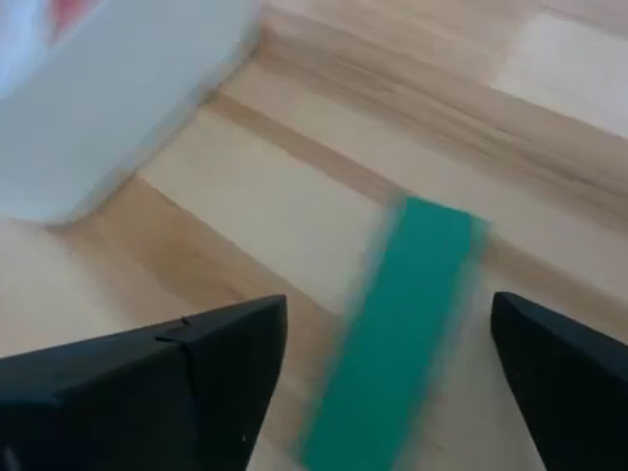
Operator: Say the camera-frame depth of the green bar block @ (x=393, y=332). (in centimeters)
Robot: Around 11.0 centimeters.
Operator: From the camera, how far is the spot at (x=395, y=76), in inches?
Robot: Around 5.5 inches.
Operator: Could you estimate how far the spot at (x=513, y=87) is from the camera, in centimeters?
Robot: Around 12.4 centimeters.
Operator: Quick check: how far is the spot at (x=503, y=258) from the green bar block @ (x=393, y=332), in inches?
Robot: Around 1.4 inches.
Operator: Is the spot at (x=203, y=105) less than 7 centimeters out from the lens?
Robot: No.
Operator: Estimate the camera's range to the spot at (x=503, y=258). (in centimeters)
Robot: Around 10.8 centimeters.
